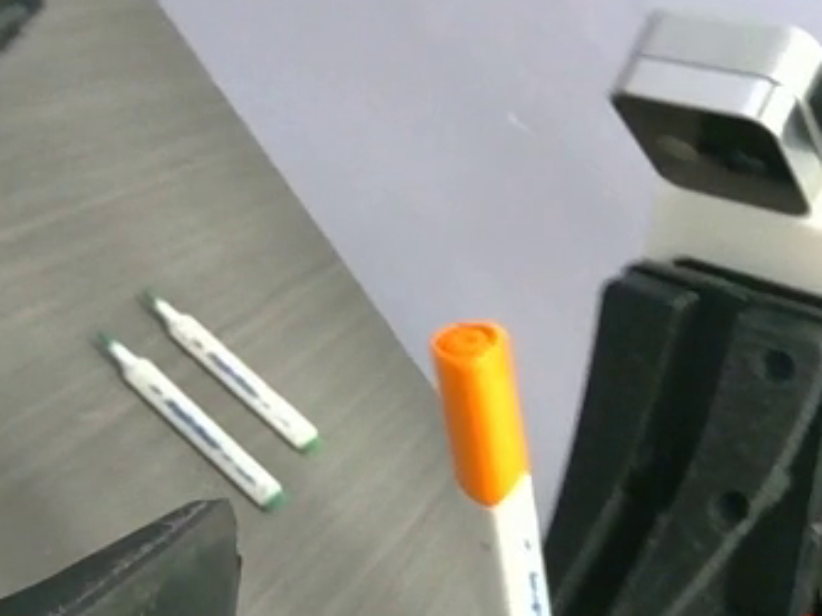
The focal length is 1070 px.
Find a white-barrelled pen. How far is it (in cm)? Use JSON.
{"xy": [148, 383], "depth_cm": 47.5}
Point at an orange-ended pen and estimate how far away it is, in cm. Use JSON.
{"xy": [476, 360], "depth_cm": 16.8}
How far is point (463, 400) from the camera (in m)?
0.172
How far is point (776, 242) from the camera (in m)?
0.246
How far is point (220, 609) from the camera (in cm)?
14.6
